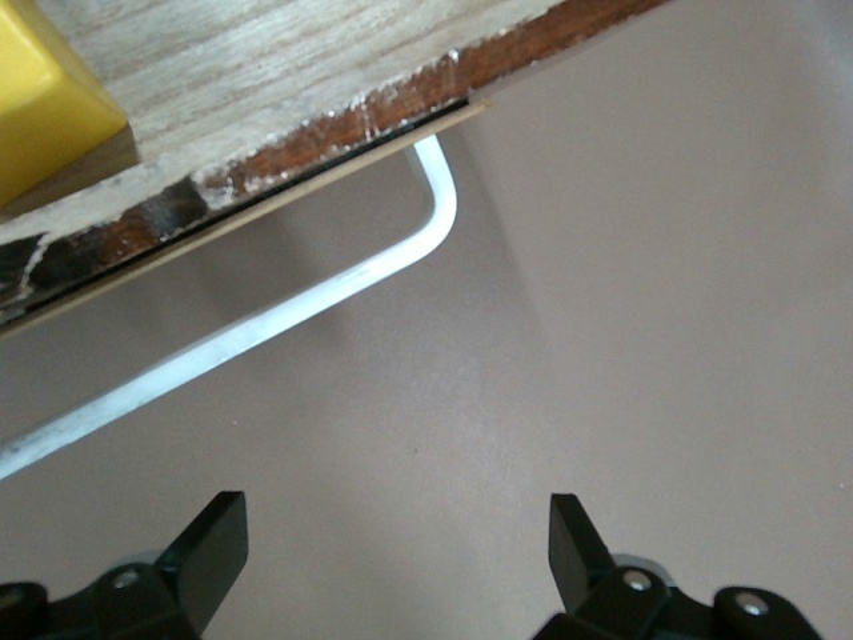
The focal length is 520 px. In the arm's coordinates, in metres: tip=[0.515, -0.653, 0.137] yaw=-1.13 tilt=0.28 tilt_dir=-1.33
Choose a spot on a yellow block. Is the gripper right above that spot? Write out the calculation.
Yellow block: pixel (57, 114)
Spot straight below the gripper: (346, 398)
Error right in the image ≈ -0.078 m
Error up in the image ≈ 0.116 m
Image right, in the arm's axes = (cos(yaw), sin(yaw)) = (cos(-1.13), sin(-1.13)) = (0.427, -0.904)
Image up, in the arm's axes = (-sin(yaw), cos(yaw)) = (0.904, 0.427)
Move = error right · image right + error up · image up = -0.078 · (0.427, -0.904) + 0.116 · (0.904, 0.427) = (0.072, 0.120) m
Goal = tip + move = (0.515, -0.653) + (0.072, 0.120) = (0.587, -0.533) m
Distance to move = √(0.072² + 0.120²) = 0.140 m
Lined up (within 0.02 m)? 0.140 ≥ 0.02, so no
